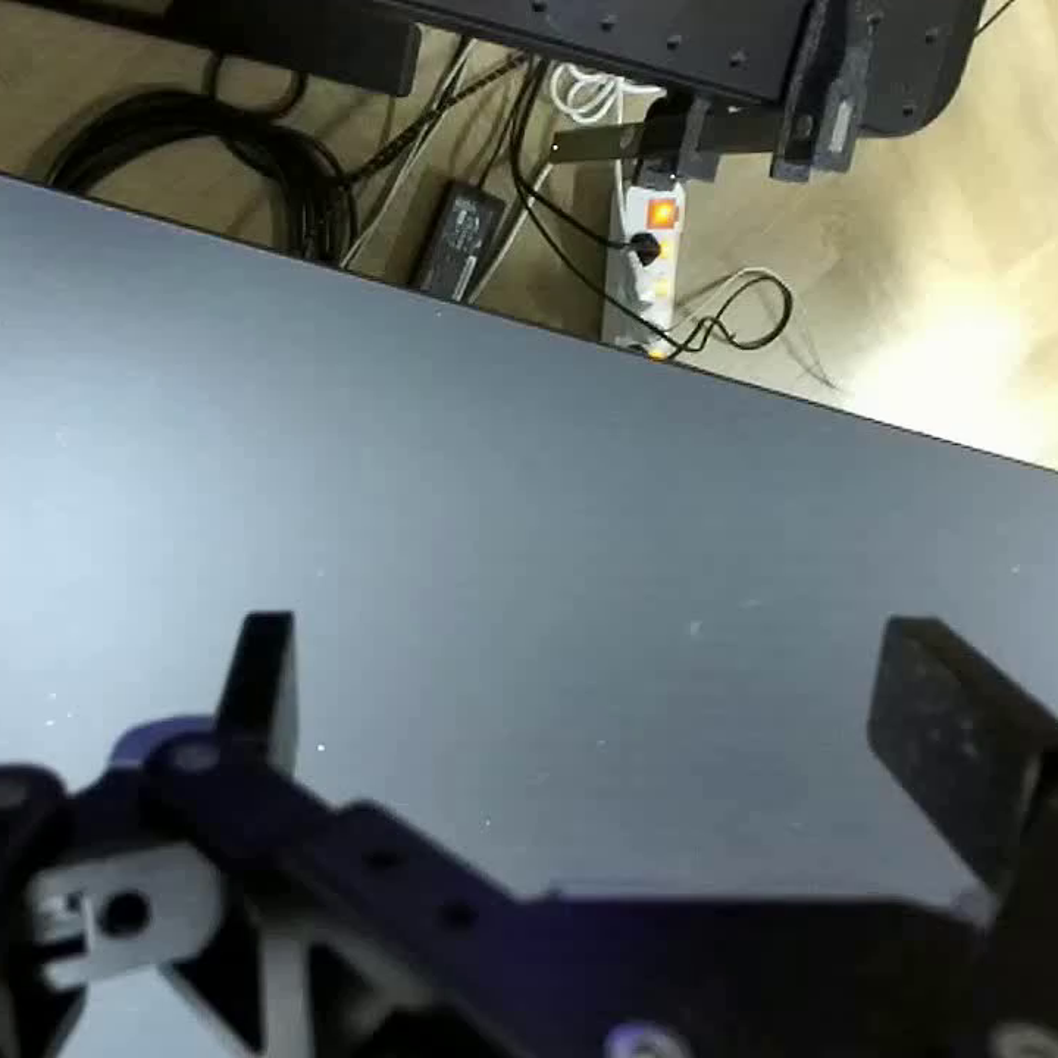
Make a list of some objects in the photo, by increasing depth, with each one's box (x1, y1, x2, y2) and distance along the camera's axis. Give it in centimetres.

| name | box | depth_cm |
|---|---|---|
| coiled black cable | [46, 90, 359, 264] | 127.7 |
| black power adapter | [413, 181, 507, 301] | 131.8 |
| white power strip | [602, 185, 686, 359] | 141.6 |

